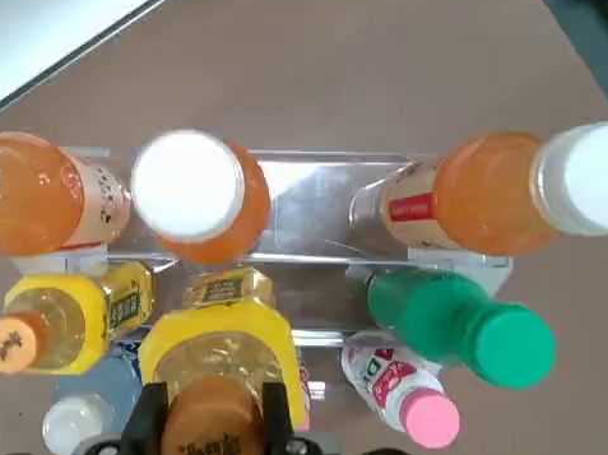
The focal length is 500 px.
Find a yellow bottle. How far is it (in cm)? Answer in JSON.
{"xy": [57, 326], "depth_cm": 26.8}
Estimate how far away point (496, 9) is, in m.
0.56
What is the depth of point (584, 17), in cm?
141.1
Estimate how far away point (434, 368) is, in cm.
42.7
